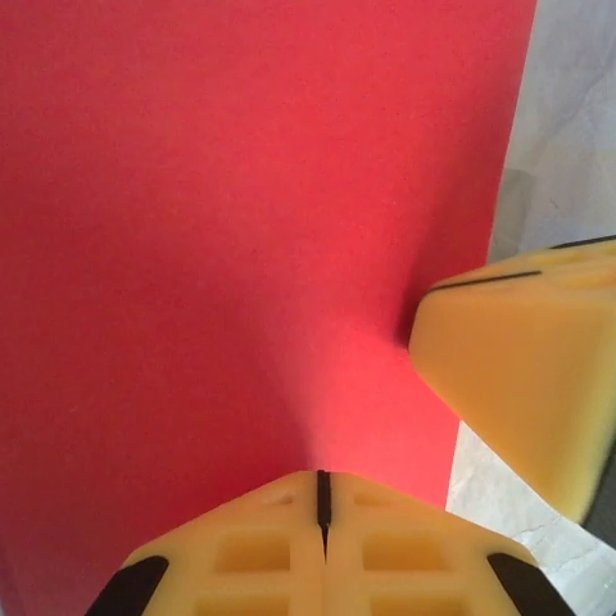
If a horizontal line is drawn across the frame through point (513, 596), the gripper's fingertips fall above it.
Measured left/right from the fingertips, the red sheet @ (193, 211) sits 1.6 cm to the left.
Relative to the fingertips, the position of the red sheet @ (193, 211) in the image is higher.
